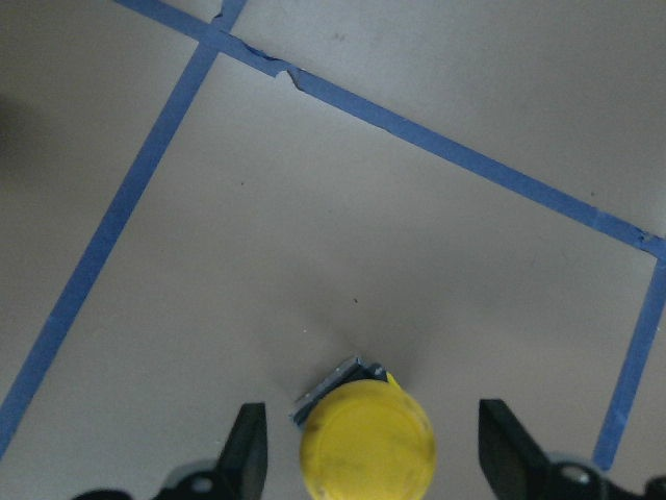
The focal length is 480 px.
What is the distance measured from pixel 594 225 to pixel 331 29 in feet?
0.52

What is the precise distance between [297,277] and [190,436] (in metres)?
0.08

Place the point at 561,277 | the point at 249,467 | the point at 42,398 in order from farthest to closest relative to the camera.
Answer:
the point at 561,277 > the point at 42,398 > the point at 249,467

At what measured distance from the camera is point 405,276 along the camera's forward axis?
0.729ft

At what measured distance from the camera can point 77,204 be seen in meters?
0.22

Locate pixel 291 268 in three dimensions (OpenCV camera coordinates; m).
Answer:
(-0.020, 0.008, 0.219)

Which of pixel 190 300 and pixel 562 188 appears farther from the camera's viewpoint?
pixel 562 188

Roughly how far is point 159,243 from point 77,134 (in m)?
0.06

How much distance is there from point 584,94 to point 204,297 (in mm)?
210

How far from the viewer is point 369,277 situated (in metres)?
0.22

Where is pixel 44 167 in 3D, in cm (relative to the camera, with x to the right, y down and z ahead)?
(-13.1, -3.7, 21.7)

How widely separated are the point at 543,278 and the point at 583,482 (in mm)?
136

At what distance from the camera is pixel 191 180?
0.726ft

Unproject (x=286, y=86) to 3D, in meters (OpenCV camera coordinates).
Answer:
(-0.023, -0.078, 0.231)

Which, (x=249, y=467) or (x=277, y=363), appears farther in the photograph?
(x=277, y=363)

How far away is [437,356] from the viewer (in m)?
0.22

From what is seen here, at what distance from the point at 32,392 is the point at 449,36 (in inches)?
9.89

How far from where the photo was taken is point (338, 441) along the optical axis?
16.2 cm

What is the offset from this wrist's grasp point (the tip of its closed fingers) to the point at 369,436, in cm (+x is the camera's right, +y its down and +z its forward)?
(0.0, 0.5, 0.2)

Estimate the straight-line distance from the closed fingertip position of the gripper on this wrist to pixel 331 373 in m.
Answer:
0.06

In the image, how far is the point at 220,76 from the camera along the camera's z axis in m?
0.23

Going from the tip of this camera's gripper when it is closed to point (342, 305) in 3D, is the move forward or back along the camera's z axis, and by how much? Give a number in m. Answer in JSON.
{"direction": "forward", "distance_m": 0.058}

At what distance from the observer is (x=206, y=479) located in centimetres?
10.7

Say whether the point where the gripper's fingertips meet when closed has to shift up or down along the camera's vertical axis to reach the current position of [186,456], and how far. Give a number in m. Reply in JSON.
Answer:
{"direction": "down", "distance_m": 0.029}

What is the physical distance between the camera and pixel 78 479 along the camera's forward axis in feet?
0.65

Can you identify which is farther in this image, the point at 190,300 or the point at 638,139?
the point at 638,139

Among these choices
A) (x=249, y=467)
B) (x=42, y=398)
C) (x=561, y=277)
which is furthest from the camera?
(x=561, y=277)
